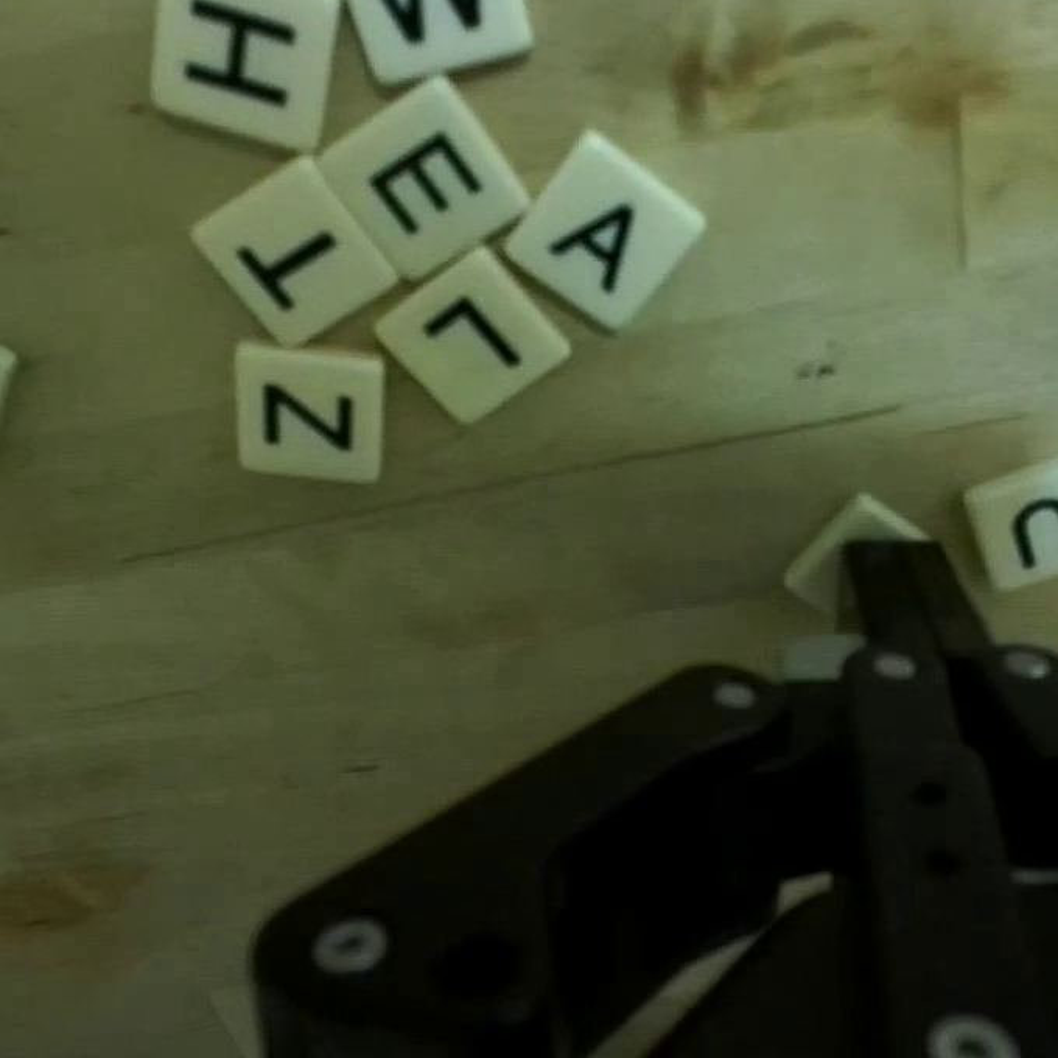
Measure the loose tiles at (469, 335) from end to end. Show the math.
Actual size ≈ 1.8 cm
Endpoints: (427, 284), (515, 392)
Apparent size = √((515 - 427)² + (392 - 284)²) = 139 px
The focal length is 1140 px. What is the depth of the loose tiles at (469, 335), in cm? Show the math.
Distance = focal length · actual size / apparent size = 1140 · 1.8 / 139 = 14.8 cm
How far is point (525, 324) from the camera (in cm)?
14.7
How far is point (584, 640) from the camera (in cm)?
18.0
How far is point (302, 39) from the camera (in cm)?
12.8
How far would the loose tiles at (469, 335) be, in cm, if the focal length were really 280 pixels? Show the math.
Distance = focal length · actual size / apparent size = 280 · 1.8 / 139 = 3.6 cm
